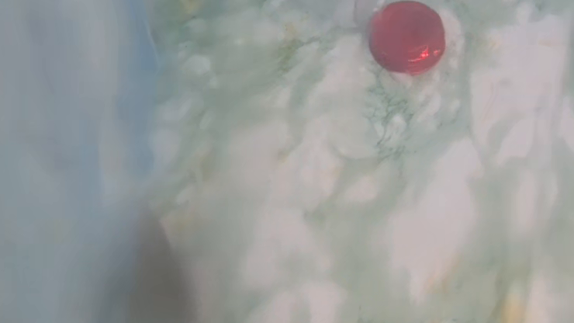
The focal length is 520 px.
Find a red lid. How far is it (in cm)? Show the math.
Pixel: (404, 26)
Opposite edges: (370, 37), (444, 37)
Size in the image = 444 − 370 = 74 px
True size ≈ 5.9 cm
Depth = focal length × true size / size in the image = 520 × 5.9 / 74 = 41.5 cm
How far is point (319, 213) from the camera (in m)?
0.360
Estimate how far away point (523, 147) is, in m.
0.374
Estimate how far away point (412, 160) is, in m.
0.376
